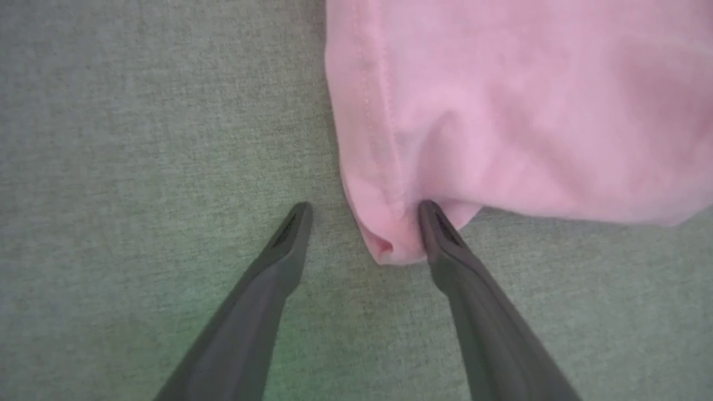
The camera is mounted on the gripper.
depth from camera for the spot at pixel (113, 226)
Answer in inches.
3.4

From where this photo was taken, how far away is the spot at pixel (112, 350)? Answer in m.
0.086

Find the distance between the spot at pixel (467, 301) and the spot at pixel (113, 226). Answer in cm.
10.9

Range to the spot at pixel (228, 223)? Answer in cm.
9.2

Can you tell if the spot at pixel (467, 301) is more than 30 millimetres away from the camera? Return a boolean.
True

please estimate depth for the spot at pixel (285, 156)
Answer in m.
0.095

